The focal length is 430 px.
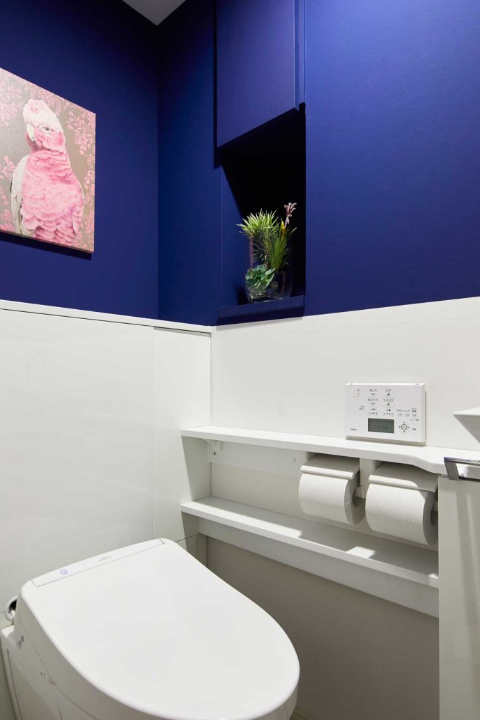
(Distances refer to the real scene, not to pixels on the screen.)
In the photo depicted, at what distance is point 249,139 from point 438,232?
0.80 m

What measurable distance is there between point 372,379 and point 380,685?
30.3 inches

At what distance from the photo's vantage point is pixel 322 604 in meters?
1.16

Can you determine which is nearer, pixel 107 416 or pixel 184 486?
pixel 107 416

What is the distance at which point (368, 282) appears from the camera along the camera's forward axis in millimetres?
1156

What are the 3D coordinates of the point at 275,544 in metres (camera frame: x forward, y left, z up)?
(1.21, -0.10, -0.54)

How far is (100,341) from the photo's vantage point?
117cm

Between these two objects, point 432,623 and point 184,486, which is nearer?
point 432,623

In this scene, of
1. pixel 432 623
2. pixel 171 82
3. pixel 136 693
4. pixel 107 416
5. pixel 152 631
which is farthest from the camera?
pixel 171 82

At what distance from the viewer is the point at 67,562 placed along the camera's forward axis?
108 cm

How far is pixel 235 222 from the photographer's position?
160 centimetres

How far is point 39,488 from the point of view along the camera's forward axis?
1.04 meters

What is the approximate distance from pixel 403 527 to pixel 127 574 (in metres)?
0.63

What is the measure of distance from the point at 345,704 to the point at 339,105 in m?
1.64

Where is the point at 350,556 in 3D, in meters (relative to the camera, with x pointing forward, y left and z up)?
(0.98, -0.26, -0.47)

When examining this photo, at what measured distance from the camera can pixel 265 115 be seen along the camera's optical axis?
1407mm

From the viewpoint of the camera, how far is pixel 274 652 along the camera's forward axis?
738mm

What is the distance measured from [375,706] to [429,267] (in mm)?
1107

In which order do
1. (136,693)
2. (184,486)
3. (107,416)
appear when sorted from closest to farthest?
(136,693) < (107,416) < (184,486)

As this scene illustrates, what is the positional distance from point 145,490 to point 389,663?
2.60 ft

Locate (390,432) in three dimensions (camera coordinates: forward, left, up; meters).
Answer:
(1.05, -0.38, -0.18)

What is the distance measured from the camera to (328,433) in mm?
1196
